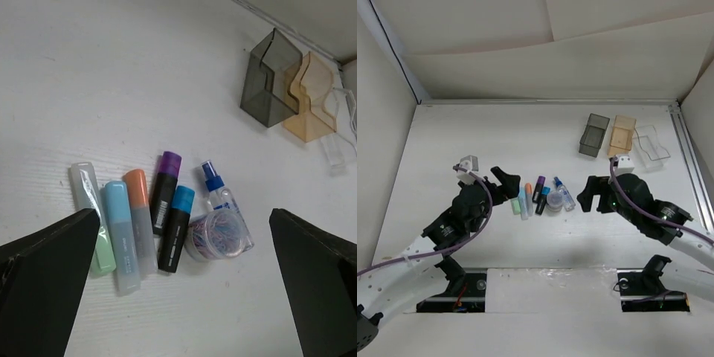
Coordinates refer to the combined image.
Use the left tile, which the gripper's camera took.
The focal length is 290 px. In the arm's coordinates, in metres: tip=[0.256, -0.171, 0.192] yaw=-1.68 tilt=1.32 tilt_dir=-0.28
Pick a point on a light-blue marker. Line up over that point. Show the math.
Light-blue marker: pixel (122, 238)
Where the gripper would land: (86, 256)
Gap right in the picture ≈ 0.032 m
Gap up in the picture ≈ 0.020 m
Picture right, in the arm's axes = (cos(yaw), sin(yaw)) = (cos(-1.68), sin(-1.68)) = (-0.109, -0.994)
Picture up, in the arm's axes = (-sin(yaw), cos(yaw)) = (0.994, -0.109)
Move = gap right × picture right + gap up × picture up = 0.032 × (-0.109, -0.994) + 0.020 × (0.994, -0.109) = (0.016, -0.034) m
Goal = tip + move = (0.256, -0.171) + (0.016, -0.034) = (0.272, -0.205) m
Distance to move = √(0.016² + (-0.034)²) = 0.038 m
Lined up before the move (within 0.02 m)? 0.038 ≥ 0.02, so no
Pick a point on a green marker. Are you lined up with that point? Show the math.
Green marker: pixel (102, 252)
Where the gripper would land: (86, 256)
Gap right in the picture ≈ 0.013 m
Gap up in the picture ≈ 0.003 m
Picture right, in the arm's axes = (cos(yaw), sin(yaw)) = (cos(-1.68), sin(-1.68)) = (-0.109, -0.994)
Picture up, in the arm's axes = (-sin(yaw), cos(yaw)) = (0.994, -0.109)
Move = gap right × picture right + gap up × picture up = 0.013 × (-0.109, -0.994) + 0.003 × (0.994, -0.109) = (0.002, -0.013) m
Goal = tip + move = (0.256, -0.171) + (0.002, -0.013) = (0.258, -0.184) m
Distance to move = √(0.002² + (-0.013)²) = 0.013 m
Lined up (within 0.02 m)? 0.013 < 0.02, so yes
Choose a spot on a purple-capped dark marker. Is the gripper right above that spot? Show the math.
Purple-capped dark marker: pixel (164, 190)
Where the gripper would land: (86, 256)
Gap right in the picture ≈ 0.079 m
Gap up in the picture ≈ 0.083 m
Picture right, in the arm's axes = (cos(yaw), sin(yaw)) = (cos(-1.68), sin(-1.68)) = (-0.109, -0.994)
Picture up, in the arm's axes = (-sin(yaw), cos(yaw)) = (0.994, -0.109)
Move = gap right × picture right + gap up × picture up = 0.079 × (-0.109, -0.994) + 0.083 × (0.994, -0.109) = (0.074, -0.088) m
Goal = tip + move = (0.256, -0.171) + (0.074, -0.088) = (0.330, -0.259) m
Distance to move = √(0.074² + (-0.088)²) = 0.115 m
Lined up (within 0.02 m)? 0.115 ≥ 0.02, so no
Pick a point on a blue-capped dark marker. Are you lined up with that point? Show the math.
Blue-capped dark marker: pixel (175, 231)
Where the gripper would land: (86, 256)
Gap right in the picture ≈ 0.097 m
Gap up in the picture ≈ 0.035 m
Picture right, in the arm's axes = (cos(yaw), sin(yaw)) = (cos(-1.68), sin(-1.68)) = (-0.109, -0.994)
Picture up, in the arm's axes = (-sin(yaw), cos(yaw)) = (0.994, -0.109)
Move = gap right × picture right + gap up × picture up = 0.097 × (-0.109, -0.994) + 0.035 × (0.994, -0.109) = (0.024, -0.100) m
Goal = tip + move = (0.256, -0.171) + (0.024, -0.100) = (0.280, -0.271) m
Distance to move = √(0.024² + (-0.100)²) = 0.103 m
Lined up (within 0.02 m)? 0.103 ≥ 0.02, so no
